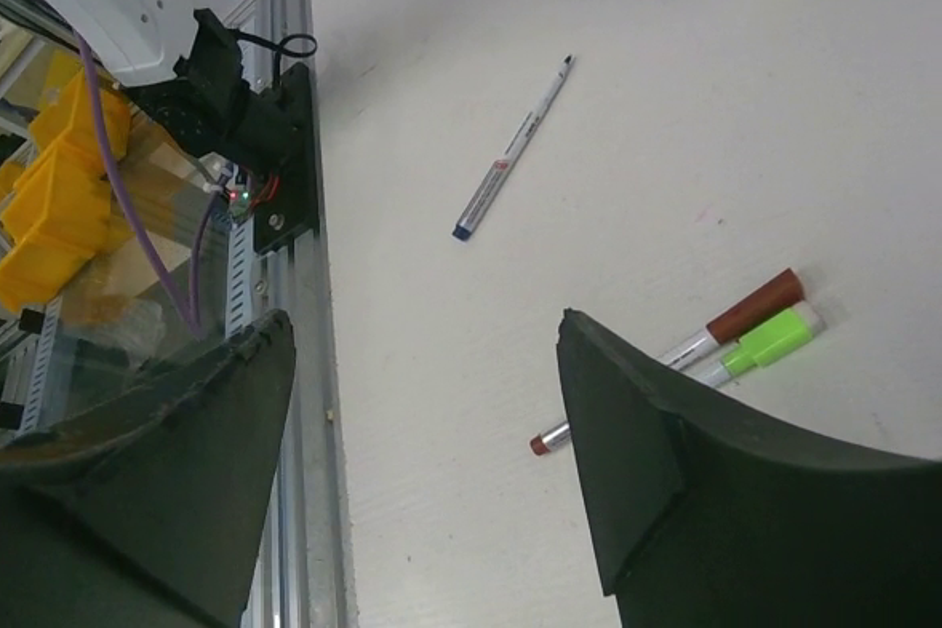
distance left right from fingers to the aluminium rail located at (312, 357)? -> 83 millimeters to the left to line up with the aluminium rail located at (312, 357).
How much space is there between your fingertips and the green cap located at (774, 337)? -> Looks like 173 millimeters.
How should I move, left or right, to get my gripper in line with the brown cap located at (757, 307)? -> The brown cap located at (757, 307)? right.
